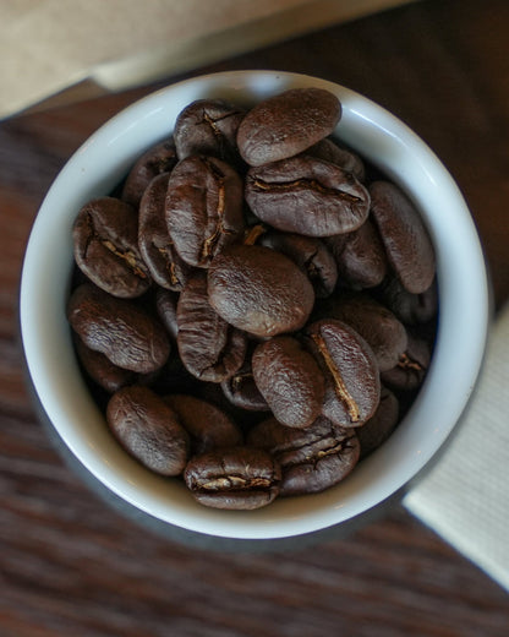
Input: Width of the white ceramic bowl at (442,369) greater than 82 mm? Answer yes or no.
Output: no
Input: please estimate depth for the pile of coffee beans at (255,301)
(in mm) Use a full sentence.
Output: The pile of coffee beans at (255,301) has a depth from the camera of 119 mm.
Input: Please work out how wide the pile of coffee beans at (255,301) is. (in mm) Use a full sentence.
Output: Side to side, the width of the pile of coffee beans at (255,301) is about 42 mm.
